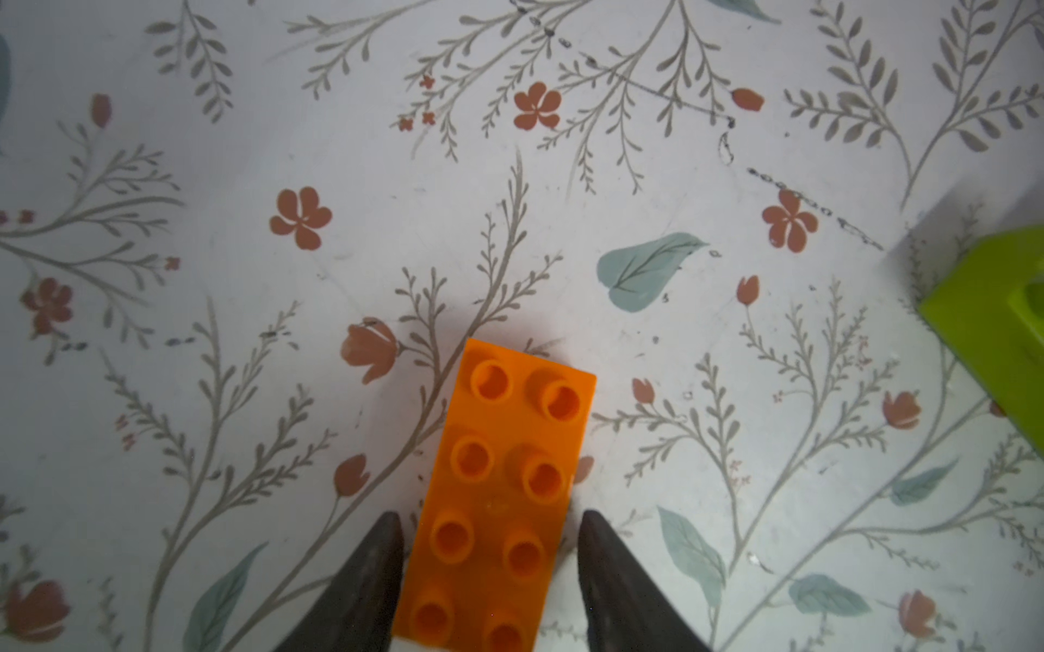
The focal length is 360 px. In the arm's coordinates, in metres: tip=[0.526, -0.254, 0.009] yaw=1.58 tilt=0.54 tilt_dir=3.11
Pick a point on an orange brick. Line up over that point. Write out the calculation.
Orange brick: at (504, 495)
Going straight down, the gripper lands at: (497, 528)
Gap right in the picture ≈ 0.001 m
Gap up in the picture ≈ 0.014 m
Picture right, in the arm's axes = (cos(yaw), sin(yaw)) = (cos(1.58), sin(1.58)) = (-0.009, 1.000)
Picture up, in the arm's axes = (-sin(yaw), cos(yaw)) = (-1.000, -0.009)
Move = gap right × picture right + gap up × picture up = 0.001 × (-0.009, 1.000) + 0.014 × (-1.000, -0.009) = (-0.014, 0.001) m
Goal = tip + move = (0.526, -0.254) + (-0.014, 0.001) = (0.512, -0.253) m
Length of the move = √((-0.014)² + 0.001²) = 0.014 m
Lined up to begin with (within 0.02 m)? 0.014 < 0.02, so yes
